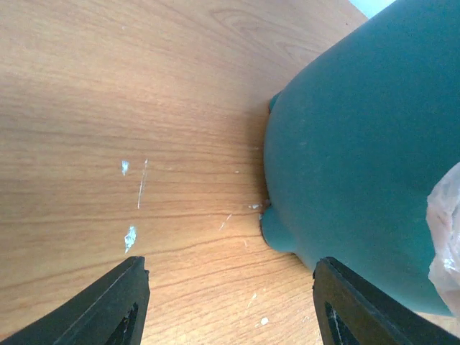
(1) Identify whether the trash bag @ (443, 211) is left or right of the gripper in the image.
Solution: Right, as far as I can tell.
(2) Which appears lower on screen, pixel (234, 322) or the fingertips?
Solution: In the photo, pixel (234, 322) appears lower than the fingertips.
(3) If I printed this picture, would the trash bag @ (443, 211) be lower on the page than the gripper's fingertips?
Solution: No.
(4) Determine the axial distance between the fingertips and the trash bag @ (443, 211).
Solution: Roughly 1.2 centimeters ahead of the tips.
